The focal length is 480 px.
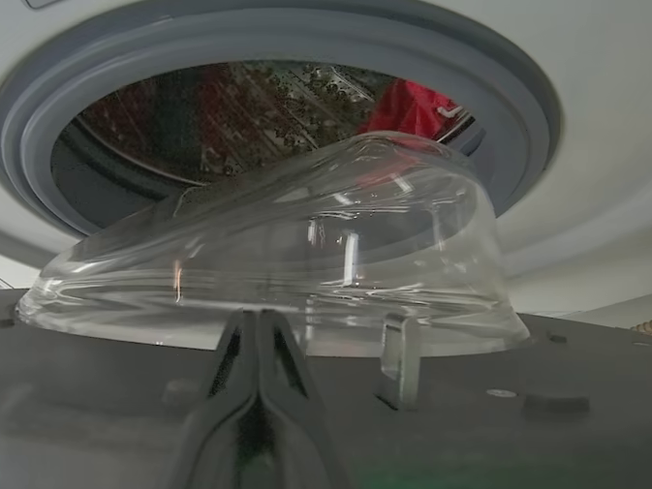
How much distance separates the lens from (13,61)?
0.500ft

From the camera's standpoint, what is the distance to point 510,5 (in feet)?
0.49

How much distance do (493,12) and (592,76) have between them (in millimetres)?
56

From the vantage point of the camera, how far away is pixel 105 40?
0.486 ft

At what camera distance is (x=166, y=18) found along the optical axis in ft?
0.47

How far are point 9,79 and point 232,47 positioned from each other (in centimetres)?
8.7

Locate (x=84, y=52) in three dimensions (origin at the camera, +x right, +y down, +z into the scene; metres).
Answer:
(-0.082, -0.066, 0.152)

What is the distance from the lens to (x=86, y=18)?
0.457ft

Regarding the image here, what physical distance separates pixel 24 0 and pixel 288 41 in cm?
8.1

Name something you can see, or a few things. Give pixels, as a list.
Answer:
- grey gasket (514, 112)

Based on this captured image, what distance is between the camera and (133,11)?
139 mm

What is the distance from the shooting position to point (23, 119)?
0.18 metres

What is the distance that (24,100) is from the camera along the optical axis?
0.552ft

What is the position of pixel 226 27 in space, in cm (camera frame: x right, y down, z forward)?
(-3.1, -6.8, 14.6)
